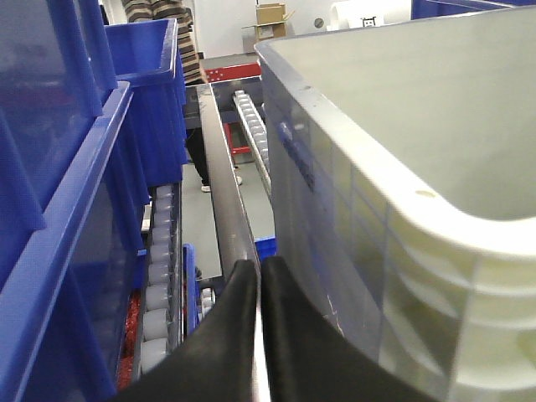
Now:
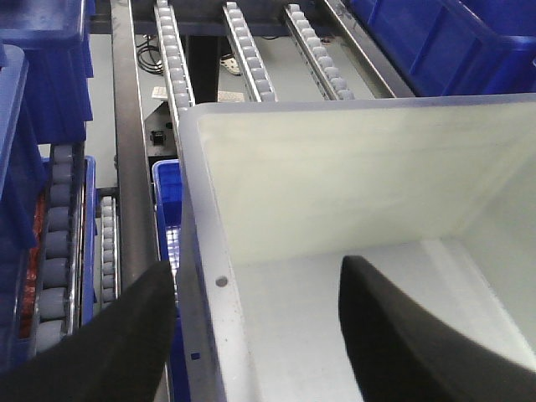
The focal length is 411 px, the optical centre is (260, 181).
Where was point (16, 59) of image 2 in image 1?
[124, 85]
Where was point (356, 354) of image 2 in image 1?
on the gripper
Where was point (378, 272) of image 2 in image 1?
on the gripper
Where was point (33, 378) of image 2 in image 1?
on the gripper
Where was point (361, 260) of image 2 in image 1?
on the gripper
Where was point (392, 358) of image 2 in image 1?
on the gripper
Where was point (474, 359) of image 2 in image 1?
on the gripper
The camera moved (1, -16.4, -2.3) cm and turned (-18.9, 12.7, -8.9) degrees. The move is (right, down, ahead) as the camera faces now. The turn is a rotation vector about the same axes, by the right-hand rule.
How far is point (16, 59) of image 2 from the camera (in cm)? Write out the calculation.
Match in image 1: (124, 85)
Lens distortion: small
With the camera's turn undone = (124, 85) rotated by (18.9, -12.7, 8.9) degrees = (12, -135)
Shift in y = -135 − 59 = -194 px
Pixels from centre = -135 − 181 = -316 px
Depth = (focal length × move down − pixels from centre × move ahead) / shift = (411 × (-16.4) − (-316) × (-2.3)) / (-194) = (-6740.4 − 726.8) / (-194) = -7467.2 / (-194) = 38.5 cm
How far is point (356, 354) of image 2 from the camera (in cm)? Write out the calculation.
Match in image 1: it moves with the camera, so can't triangulate
Estimated depth ≈ 10.6 cm
